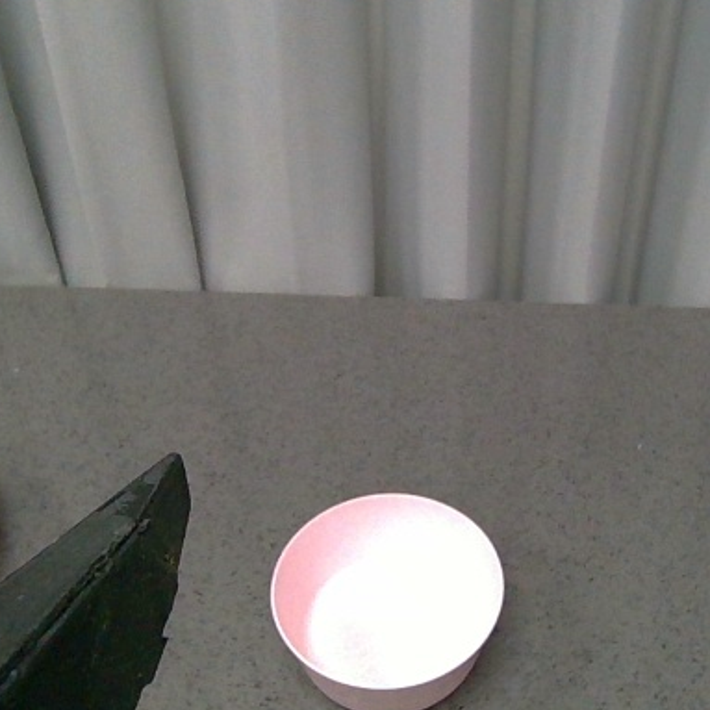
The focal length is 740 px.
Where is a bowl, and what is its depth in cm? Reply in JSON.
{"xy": [388, 601], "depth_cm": 42.5}
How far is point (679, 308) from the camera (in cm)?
71.7
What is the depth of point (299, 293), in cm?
74.4
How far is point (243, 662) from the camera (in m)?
0.397
